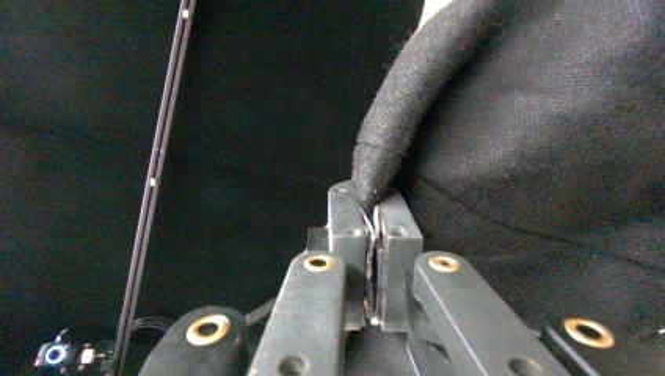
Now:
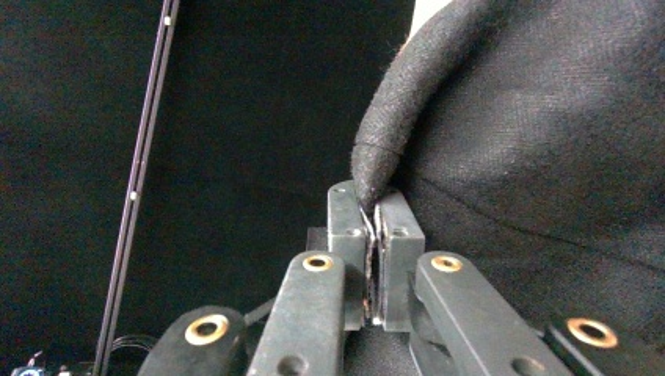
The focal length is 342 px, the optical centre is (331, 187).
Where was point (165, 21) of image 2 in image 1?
[183, 13]
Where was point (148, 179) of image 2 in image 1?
[166, 167]
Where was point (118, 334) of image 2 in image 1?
[137, 316]
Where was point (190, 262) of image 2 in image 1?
[205, 249]
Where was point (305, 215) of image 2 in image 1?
[318, 206]
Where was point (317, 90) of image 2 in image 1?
[330, 82]
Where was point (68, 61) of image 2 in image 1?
[93, 53]
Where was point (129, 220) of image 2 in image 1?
[148, 205]
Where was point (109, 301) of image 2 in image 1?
[128, 284]
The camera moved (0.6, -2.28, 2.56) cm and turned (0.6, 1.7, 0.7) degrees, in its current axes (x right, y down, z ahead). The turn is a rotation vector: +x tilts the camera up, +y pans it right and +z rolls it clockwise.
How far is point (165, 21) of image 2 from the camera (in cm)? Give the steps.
Match in image 1: (183, 13)
Lens distortion: small
Corrected for the turn = (183, 13) rotated by (-0.6, -1.7, -0.7) degrees = (169, 17)
Parallax in x = 169 - 165 = 4 px, too small to triangulate
Depth ≈ 99.0 cm
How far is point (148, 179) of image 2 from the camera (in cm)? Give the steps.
Match in image 1: (166, 167)
Lens distortion: small
Corrected for the turn = (166, 167) rotated by (-0.6, -1.7, -0.7) degrees = (153, 172)
Parallax in y = 172 - 179 = -7 px, too small to triangulate
Depth ≈ 110.5 cm
